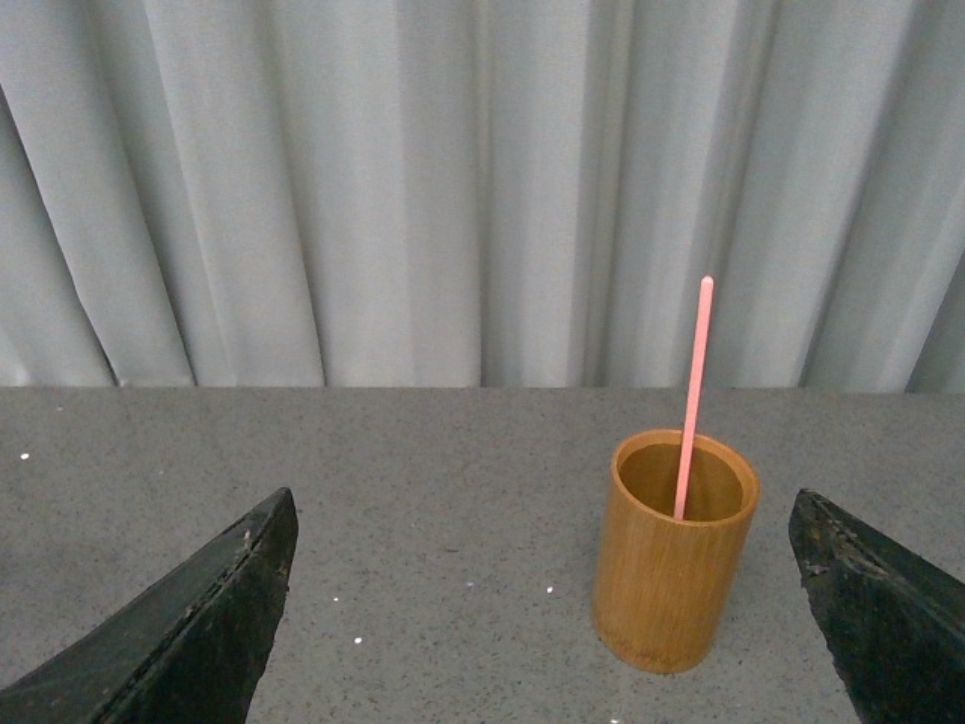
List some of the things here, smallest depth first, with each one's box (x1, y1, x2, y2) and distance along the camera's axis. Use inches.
- orange cup: [593, 430, 760, 673]; 13.0 in
- pink straw: [674, 276, 713, 520]; 14.1 in
- gray curtain: [0, 0, 965, 391]; 21.0 in

